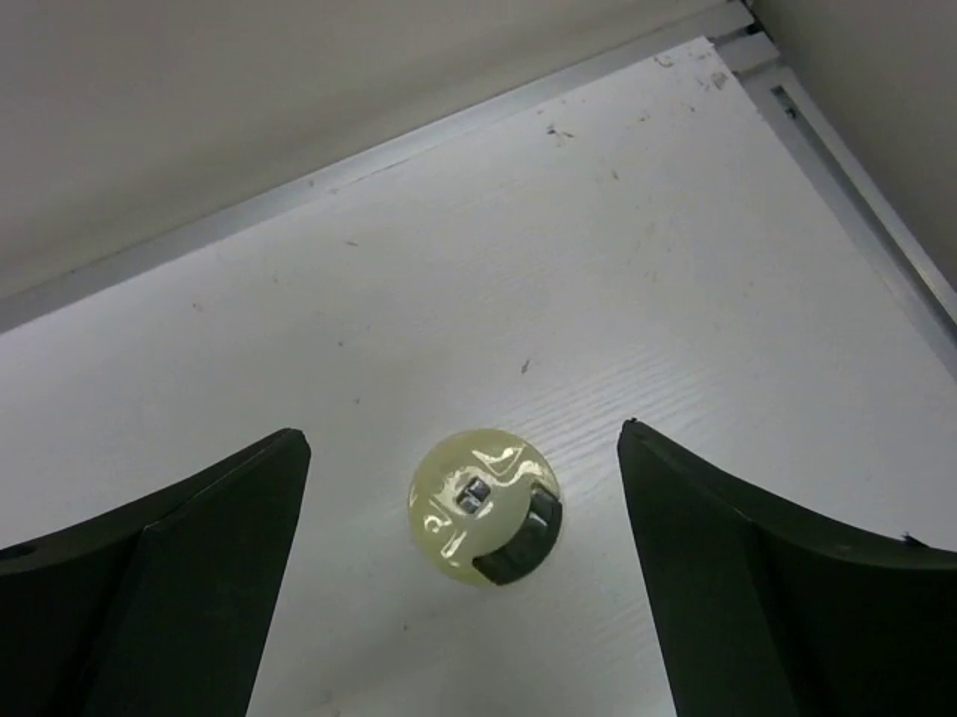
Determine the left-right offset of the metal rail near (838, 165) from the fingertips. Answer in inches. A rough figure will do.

right by 8

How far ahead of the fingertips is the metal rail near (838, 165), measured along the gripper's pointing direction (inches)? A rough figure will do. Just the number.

8

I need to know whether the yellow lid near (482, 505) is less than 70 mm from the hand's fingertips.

yes

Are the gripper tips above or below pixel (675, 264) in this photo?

below

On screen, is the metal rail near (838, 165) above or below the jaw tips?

above

